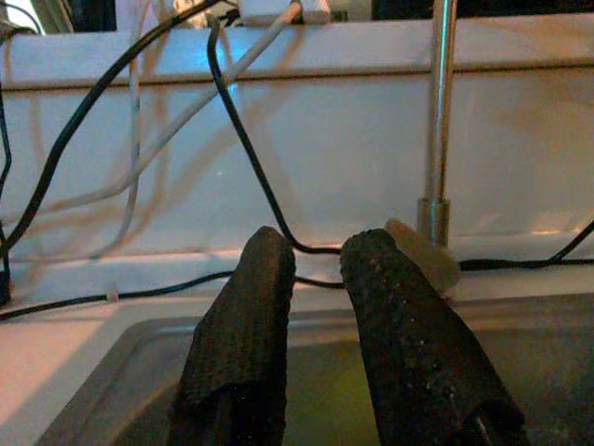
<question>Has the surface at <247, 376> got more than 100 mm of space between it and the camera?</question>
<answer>No.</answer>
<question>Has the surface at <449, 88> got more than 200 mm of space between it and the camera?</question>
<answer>Yes.</answer>
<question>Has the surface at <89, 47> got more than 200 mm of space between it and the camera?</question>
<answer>Yes.</answer>
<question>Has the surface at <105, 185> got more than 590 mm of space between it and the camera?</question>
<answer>No.</answer>
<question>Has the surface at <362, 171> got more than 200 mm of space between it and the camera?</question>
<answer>Yes.</answer>
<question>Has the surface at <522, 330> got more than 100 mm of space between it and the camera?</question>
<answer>Yes.</answer>
